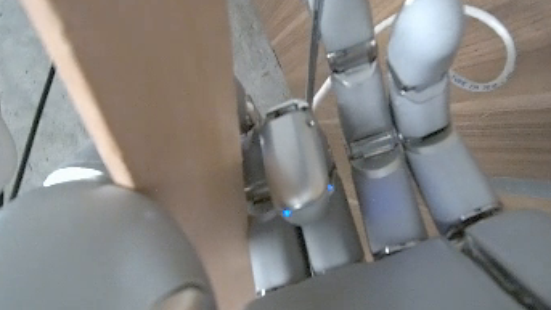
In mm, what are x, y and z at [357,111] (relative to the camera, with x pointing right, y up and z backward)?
(25, 12, -107)

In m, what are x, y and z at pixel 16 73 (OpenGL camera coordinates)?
(-0.453, 0.130, -0.659)

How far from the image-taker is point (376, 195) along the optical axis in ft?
0.339

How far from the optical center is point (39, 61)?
2.190ft

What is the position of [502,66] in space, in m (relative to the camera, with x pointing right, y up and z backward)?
(0.202, 0.072, -0.313)

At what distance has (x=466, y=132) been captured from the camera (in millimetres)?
382

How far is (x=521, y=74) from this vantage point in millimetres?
299

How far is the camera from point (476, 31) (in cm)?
32.2

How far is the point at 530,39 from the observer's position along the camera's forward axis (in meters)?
0.281

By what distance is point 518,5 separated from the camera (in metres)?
0.279

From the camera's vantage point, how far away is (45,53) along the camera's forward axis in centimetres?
66.9

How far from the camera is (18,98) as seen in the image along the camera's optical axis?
25.99 inches
